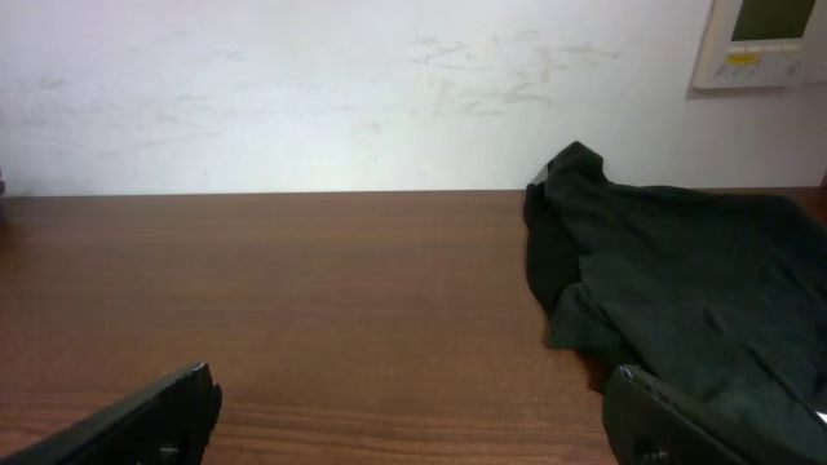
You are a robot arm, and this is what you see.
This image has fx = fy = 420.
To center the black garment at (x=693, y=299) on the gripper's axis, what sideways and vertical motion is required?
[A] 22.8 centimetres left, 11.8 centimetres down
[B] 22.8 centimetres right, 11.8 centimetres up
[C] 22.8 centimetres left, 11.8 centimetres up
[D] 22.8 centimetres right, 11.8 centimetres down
D
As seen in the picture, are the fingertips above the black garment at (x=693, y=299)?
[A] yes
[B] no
B
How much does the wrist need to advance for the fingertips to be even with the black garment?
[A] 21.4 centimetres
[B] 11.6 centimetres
A
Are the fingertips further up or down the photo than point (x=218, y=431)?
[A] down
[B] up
B
